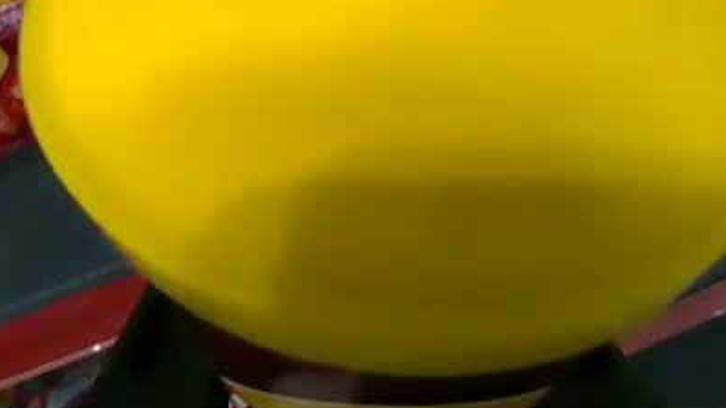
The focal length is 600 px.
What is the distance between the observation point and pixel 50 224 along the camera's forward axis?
0.384 meters

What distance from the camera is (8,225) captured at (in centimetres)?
38.9

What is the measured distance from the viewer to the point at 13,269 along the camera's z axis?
360 millimetres

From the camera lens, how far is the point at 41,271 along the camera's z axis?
0.357m

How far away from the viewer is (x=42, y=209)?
394 mm

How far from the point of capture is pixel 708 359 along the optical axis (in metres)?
1.111

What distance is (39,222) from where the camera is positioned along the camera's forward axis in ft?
1.269

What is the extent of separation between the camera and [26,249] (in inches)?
14.62

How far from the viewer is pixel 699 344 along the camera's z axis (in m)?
1.122
